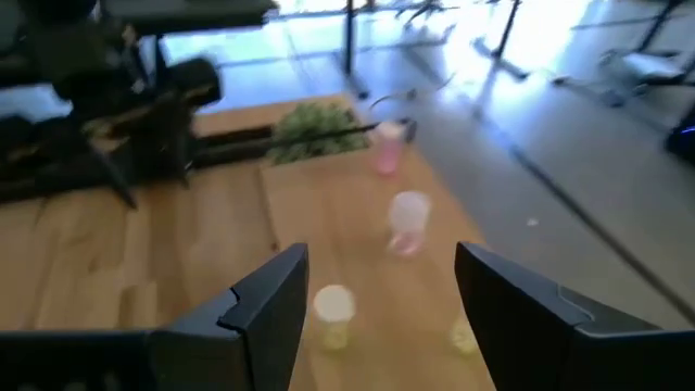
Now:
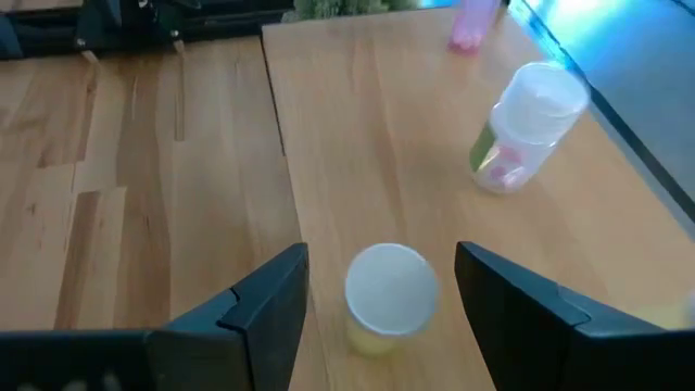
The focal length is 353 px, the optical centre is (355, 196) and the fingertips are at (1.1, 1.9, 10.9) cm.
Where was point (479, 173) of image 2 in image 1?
[391, 249]
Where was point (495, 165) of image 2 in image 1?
[397, 244]
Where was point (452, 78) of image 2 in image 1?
[378, 194]
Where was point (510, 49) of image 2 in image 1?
[413, 173]
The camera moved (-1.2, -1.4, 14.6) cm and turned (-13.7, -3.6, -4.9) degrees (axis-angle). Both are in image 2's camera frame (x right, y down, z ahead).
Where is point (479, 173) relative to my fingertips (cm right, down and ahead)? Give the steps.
Match in image 1: (391, 249)
Lens distortion: small
With the camera's turn undone = (391, 249) rotated by (13.7, 3.6, 4.9) degrees = (412, 168)
Parallax in x = 412 - 479 = -67 px
Pixels from centre = 412 - 355 = 57 px
Depth = (focal length * move right - pixels from centre * move ahead) / parallax = (353 * (-1.2) - 57 * 14.6) / (-67) = (-423.6 - 832.2) / (-67) = -1255.8 / (-67) = 18.7 cm
Right of the camera = (x - centre x) * depth / focal length = (479 - 355) * 18.7 / 353 = 6.6 cm
Down from the camera = (y - centre y) * depth / focal length = (173 - 196) * 18.7 / 353 = -1.2 cm
From the fingertips = (right, down, depth) - fingertips = (6.6, -1.2, 18.7) - (1.1, 1.9, 10.9) = (5.5, -3.1, 7.8) cm
Between the fingers? no
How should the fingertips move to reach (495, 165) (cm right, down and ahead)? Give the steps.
Match in image 1: (397, 244)
Lens distortion: small
With the camera's turn undone = (397, 244) rotated by (13.7, 3.6, 4.9) degrees = (419, 164)
Parallax in x = 419 - 495 = -76 px
Pixels from centre = 419 - 355 = 64 px
Depth = (focal length * move right - pixels from centre * move ahead) / parallax = (353 * (-1.2) - 64 * 14.6) / (-76) = (-423.6 - 934.4) / (-76) = -1358 / (-76) = 17.9 cm
Right of the camera = (x - centre x) * depth / focal length = (495 - 355) * 17.9 / 353 = 7.1 cm
Down from the camera = (y - centre y) * depth / focal length = (165 - 196) * 17.9 / 353 = -1.6 cm
From the fingertips = (right, down, depth) - fingertips = (7.1, -1.6, 17.9) - (1.1, 1.9, 10.9) = (6.0, -3.5, 7.0) cm
Between the fingers? no
